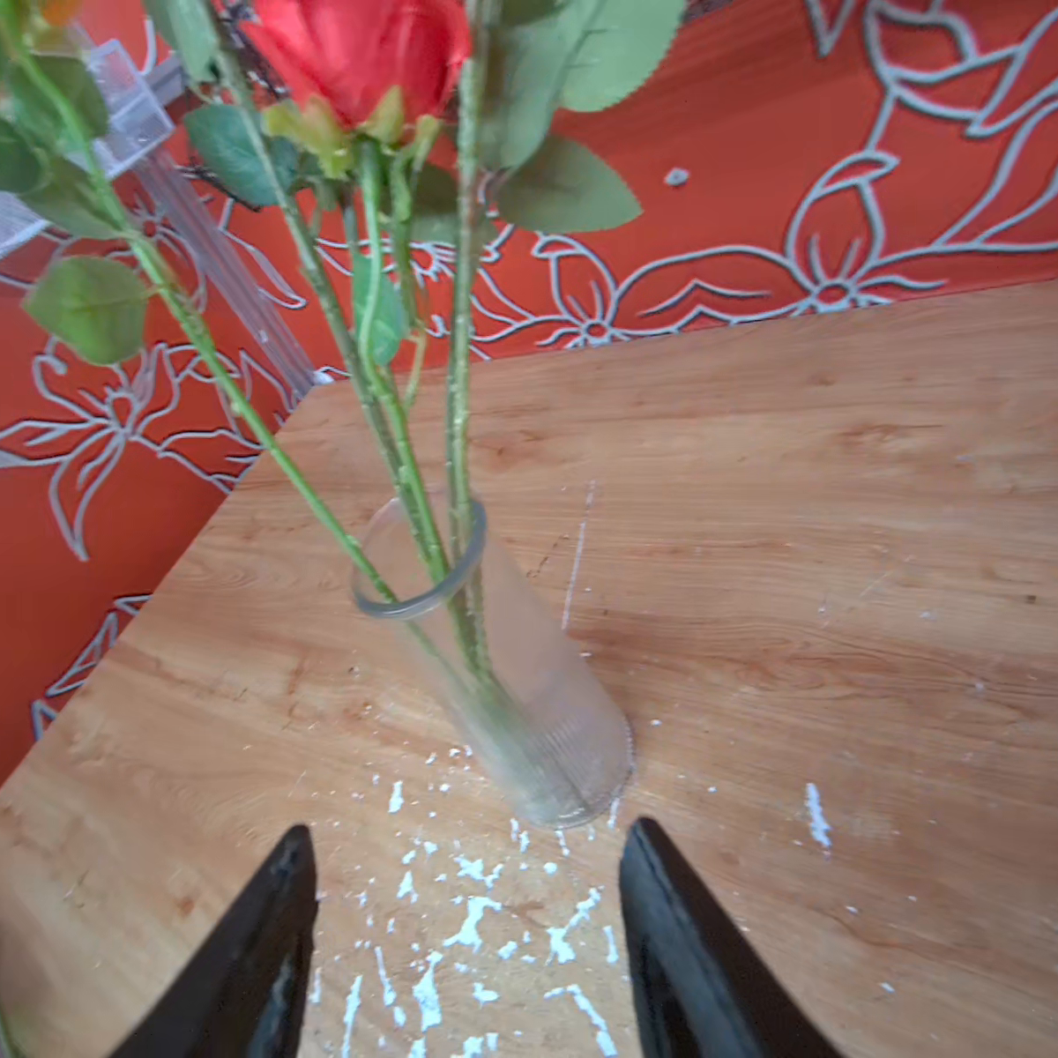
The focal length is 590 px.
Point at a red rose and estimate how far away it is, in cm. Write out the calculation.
Pixel: (343, 49)
Opposite edges: (270, 64), (461, 64)
Span in the image = 461 - 270 = 191 px
Real span ≈ 5.4 cm
Distance = focal length · real span / span in the image = 590 · 5.4 / 191 = 16.7 cm
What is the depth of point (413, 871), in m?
0.370
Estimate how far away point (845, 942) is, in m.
0.263
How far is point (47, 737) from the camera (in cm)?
64.1
